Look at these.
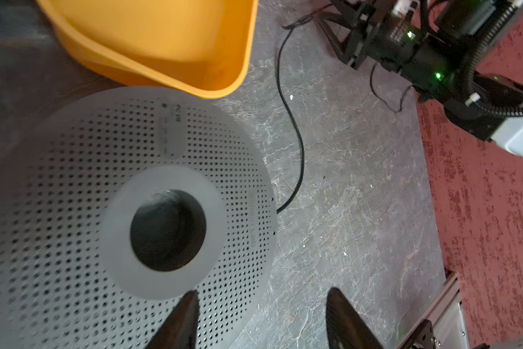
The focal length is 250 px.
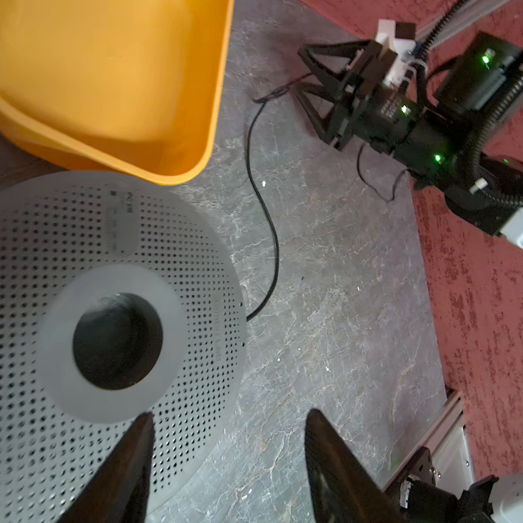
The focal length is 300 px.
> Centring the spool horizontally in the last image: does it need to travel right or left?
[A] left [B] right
[B]
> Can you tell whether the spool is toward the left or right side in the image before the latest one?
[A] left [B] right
[A]
